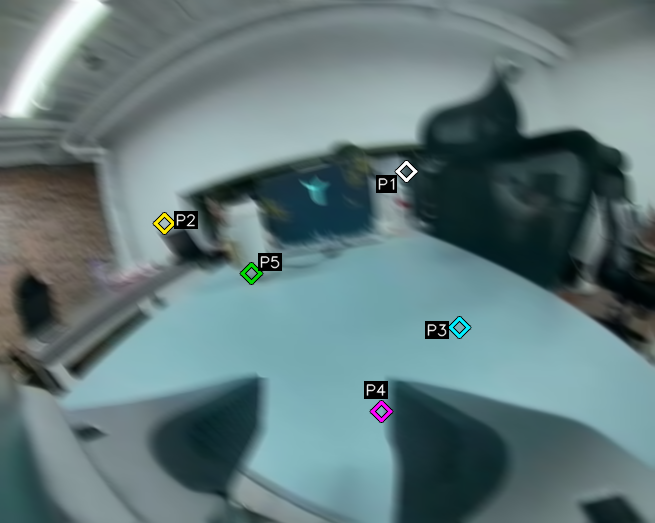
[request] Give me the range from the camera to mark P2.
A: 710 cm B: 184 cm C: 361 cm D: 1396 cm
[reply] B: 184 cm
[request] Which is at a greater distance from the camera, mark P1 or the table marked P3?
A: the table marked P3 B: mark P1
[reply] B: mark P1
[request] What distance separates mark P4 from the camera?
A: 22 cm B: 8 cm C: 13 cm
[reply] C: 13 cm
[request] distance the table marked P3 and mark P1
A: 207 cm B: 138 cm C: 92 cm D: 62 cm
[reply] A: 207 cm
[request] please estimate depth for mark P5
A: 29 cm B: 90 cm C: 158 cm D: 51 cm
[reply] D: 51 cm
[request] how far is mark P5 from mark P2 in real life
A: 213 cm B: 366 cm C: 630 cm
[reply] A: 213 cm
